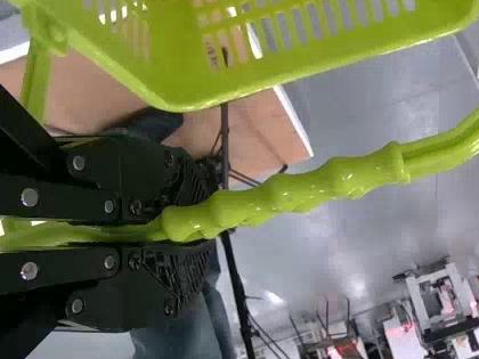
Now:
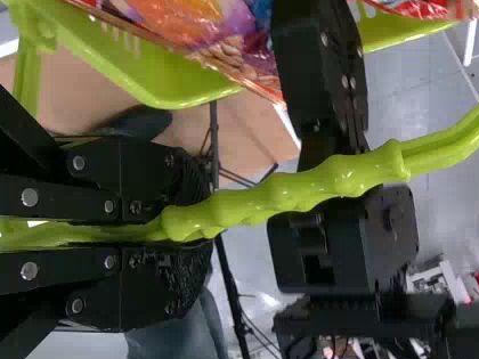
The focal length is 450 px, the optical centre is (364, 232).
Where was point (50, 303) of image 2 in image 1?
on the gripper
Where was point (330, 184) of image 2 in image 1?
moved
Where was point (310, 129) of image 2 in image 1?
moved
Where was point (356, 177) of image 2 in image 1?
moved
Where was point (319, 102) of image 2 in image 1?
moved
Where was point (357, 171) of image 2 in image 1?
moved
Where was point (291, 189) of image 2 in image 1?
moved
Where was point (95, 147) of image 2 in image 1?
on the gripper
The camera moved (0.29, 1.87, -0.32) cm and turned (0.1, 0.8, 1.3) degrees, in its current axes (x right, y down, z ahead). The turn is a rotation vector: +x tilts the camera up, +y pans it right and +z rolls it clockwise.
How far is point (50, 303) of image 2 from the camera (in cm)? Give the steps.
In image 1: it moves with the camera, so can't triangulate
Estimated depth ≈ 12.8 cm
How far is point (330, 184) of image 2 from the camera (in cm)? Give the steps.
In image 1: it moved, so can't triangulate
Estimated depth ≈ 14.3 cm
